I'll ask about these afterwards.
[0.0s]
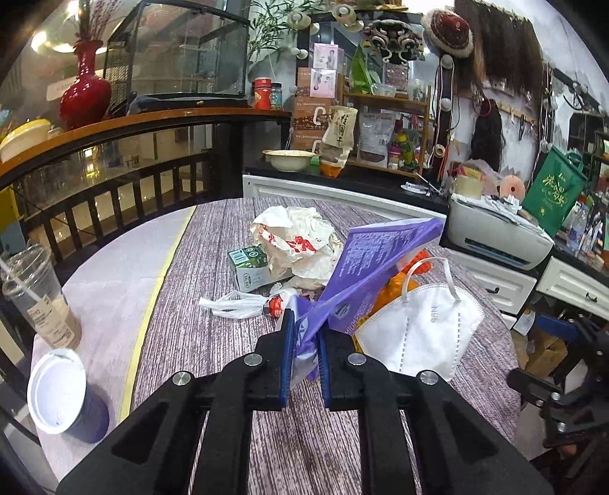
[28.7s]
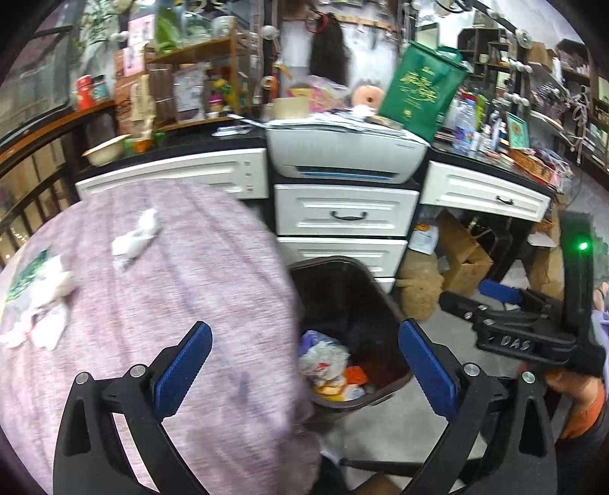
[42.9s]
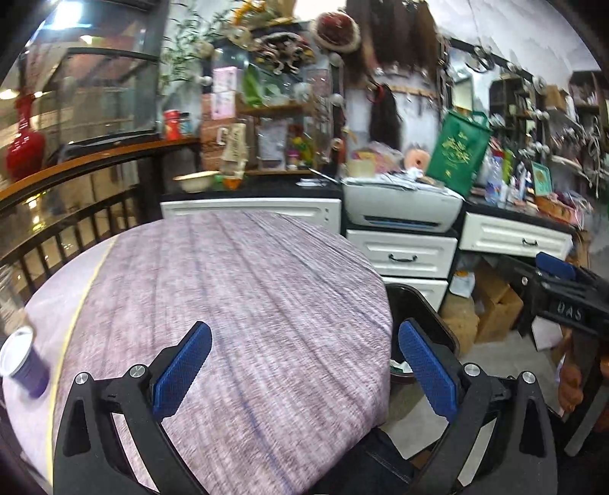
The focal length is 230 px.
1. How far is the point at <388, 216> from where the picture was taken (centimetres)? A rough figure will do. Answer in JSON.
{"estimate_cm": 73}
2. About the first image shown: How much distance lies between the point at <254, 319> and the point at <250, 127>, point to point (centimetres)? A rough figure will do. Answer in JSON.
{"estimate_cm": 133}
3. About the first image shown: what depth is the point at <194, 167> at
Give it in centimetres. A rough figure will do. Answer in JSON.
{"estimate_cm": 130}
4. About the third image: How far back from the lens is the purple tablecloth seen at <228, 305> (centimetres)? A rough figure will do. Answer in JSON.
{"estimate_cm": 29}
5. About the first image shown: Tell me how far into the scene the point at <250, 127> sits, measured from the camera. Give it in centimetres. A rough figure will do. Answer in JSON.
{"estimate_cm": 124}
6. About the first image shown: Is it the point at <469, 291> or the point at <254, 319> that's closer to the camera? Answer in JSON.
{"estimate": "point at <254, 319>"}
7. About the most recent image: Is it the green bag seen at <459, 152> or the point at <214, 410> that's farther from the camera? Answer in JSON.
{"estimate": "green bag seen at <459, 152>"}
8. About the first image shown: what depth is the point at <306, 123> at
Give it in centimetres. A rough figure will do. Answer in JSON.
{"estimate_cm": 95}
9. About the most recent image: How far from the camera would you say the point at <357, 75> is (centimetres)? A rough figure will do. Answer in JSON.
{"estimate_cm": 83}
